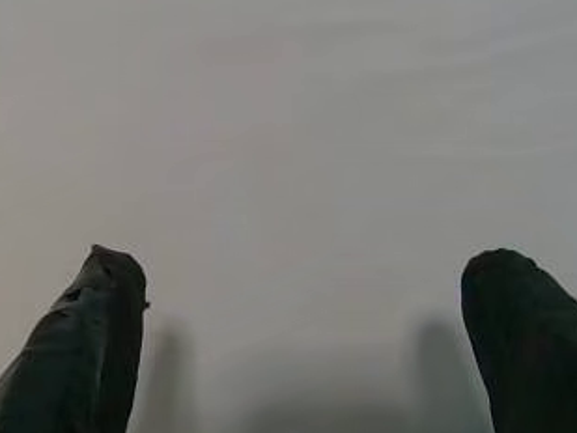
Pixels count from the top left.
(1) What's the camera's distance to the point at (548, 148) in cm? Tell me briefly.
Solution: 16.7 cm from the camera.
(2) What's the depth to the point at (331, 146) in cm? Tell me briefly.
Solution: It's roughly 16.8 cm from the lens.
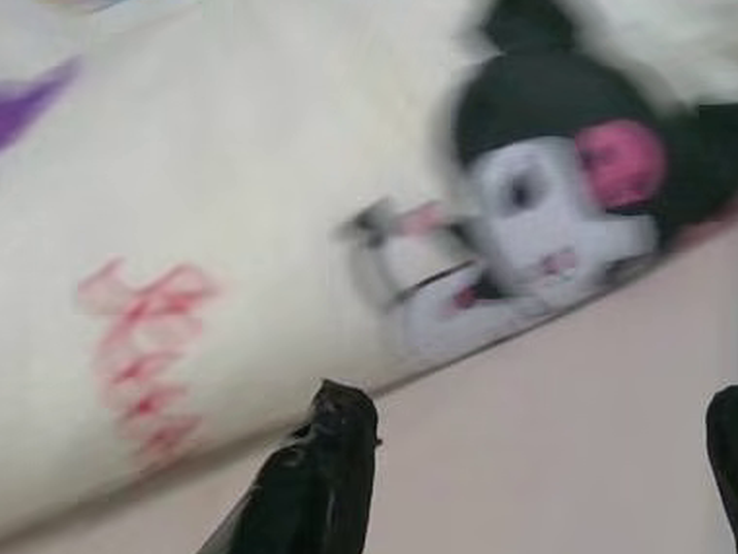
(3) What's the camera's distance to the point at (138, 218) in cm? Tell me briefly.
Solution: 34.5 cm from the camera.
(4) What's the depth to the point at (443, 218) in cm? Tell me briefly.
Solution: It's roughly 35.0 cm from the lens.
